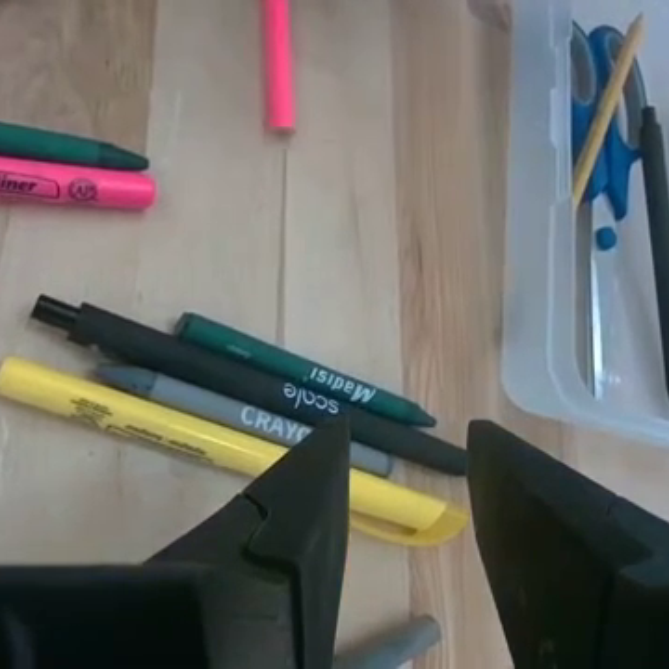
If the blue-handled scissors at (612, 142) and the yellow highlighter at (184, 441) were both pushed rightward across the camera's view, which of the yellow highlighter at (184, 441) or the blue-handled scissors at (612, 142) would be in the lead? Answer in JSON.
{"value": "the blue-handled scissors"}

Suppose the yellow highlighter at (184, 441) and the blue-handled scissors at (612, 142) switched positions. On which side of the yellow highlighter at (184, 441) would the blue-handled scissors at (612, 142) then be, right or left? Answer in JSON.
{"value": "left"}

If someone said the yellow highlighter at (184, 441) is nearer the camera than the blue-handled scissors at (612, 142), would they be right or wrong? Answer in JSON.
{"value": "right"}

